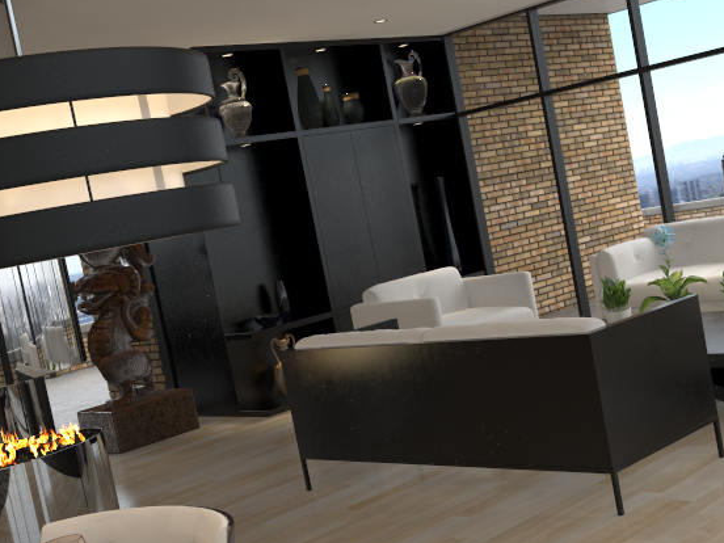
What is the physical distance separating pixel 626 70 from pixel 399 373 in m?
4.45

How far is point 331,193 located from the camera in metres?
9.19

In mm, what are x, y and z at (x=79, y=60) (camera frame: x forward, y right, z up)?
(1550, -364, 272)

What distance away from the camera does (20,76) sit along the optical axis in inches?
60.0

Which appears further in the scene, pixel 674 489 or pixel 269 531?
pixel 269 531

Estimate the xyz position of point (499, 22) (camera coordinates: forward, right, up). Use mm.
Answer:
(9719, 1156, 2091)

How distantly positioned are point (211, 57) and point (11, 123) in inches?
291

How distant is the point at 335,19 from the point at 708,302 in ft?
10.8

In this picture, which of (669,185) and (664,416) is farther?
(669,185)

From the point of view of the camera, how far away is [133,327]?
8.65 metres

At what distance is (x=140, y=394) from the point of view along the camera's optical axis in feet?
29.0

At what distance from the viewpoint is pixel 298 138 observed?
29.6ft

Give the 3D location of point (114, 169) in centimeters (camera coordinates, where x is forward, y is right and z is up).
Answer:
(157, -32, 13)

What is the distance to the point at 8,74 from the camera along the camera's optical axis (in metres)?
1.52

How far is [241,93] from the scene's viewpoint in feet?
30.0

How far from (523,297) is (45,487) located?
144 inches

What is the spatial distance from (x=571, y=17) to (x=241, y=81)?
2645mm

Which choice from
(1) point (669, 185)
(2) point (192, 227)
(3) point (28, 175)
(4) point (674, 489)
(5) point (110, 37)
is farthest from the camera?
(1) point (669, 185)

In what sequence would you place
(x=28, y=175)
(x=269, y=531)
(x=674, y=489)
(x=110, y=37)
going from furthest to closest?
(x=110, y=37), (x=269, y=531), (x=674, y=489), (x=28, y=175)

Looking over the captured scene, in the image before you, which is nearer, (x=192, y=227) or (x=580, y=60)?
(x=192, y=227)

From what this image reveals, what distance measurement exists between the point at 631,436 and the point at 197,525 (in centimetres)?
247

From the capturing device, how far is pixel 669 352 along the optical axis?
4848 mm

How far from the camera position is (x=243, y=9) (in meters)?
7.37
